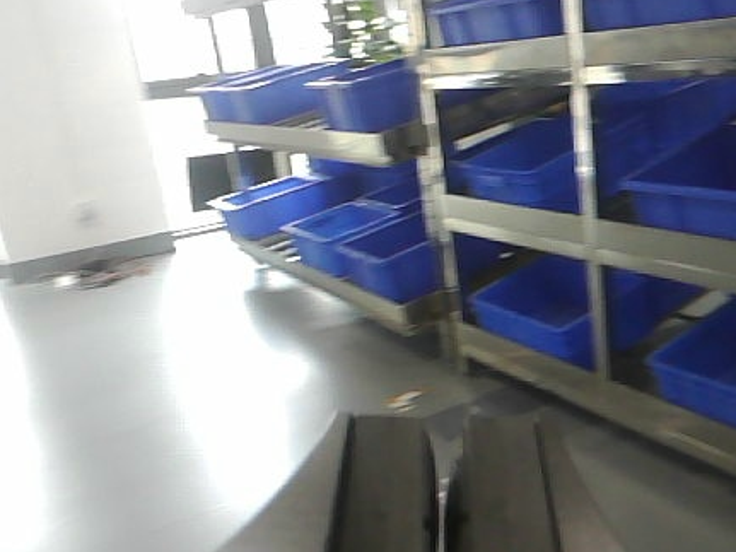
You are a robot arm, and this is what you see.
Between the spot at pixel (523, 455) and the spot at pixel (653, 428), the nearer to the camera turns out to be the spot at pixel (523, 455).
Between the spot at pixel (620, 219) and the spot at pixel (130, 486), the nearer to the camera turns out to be the spot at pixel (620, 219).
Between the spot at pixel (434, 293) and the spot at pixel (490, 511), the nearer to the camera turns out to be the spot at pixel (490, 511).
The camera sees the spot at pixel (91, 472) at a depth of two hundred thirty-one centimetres.
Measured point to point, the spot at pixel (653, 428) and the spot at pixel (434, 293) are ninety-five centimetres apart.
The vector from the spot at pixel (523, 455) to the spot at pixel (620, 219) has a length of one hundred eighty-five centimetres.
